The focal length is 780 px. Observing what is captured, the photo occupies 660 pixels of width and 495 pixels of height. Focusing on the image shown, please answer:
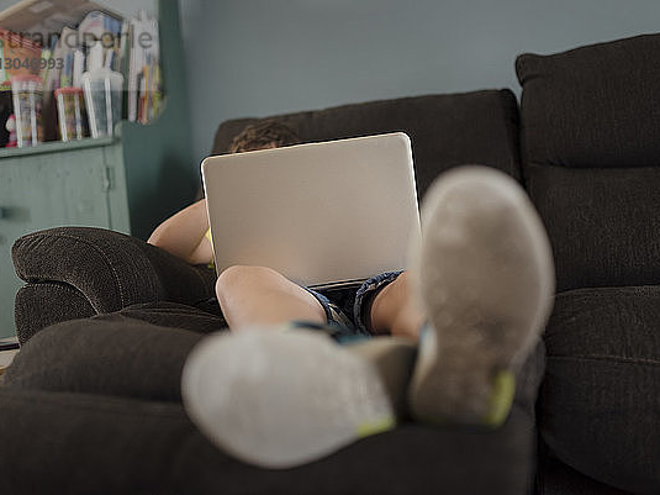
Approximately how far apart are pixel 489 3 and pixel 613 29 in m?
0.36

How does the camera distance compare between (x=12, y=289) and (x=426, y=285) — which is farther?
(x=12, y=289)

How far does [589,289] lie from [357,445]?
2.90 feet

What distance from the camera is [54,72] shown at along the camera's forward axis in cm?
252

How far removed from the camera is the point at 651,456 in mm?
1025

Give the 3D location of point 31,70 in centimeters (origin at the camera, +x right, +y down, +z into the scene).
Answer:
(-97, -58, 255)

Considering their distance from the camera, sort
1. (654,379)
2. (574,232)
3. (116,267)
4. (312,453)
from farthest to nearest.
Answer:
(574,232) > (116,267) > (654,379) > (312,453)

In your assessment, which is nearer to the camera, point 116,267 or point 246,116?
point 116,267

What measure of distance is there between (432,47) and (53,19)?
124cm

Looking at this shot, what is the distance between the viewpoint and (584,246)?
1575 millimetres

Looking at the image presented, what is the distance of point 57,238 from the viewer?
139 centimetres

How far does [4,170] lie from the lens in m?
2.33

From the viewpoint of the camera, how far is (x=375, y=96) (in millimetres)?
2426

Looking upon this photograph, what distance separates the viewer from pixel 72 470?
27.7 inches

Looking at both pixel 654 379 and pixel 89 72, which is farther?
pixel 89 72

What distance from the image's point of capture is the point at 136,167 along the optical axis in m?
2.29

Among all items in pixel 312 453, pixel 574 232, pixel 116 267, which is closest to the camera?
pixel 312 453

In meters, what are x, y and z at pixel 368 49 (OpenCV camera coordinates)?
(0.12, -0.62, 2.43)

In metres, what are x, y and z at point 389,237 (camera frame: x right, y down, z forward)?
(0.09, -0.02, 1.20)

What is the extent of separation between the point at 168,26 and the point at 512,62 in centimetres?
111

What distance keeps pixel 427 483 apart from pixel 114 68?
2.14 m

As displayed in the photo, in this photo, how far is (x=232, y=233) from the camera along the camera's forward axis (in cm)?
123

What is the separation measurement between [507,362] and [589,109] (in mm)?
1275
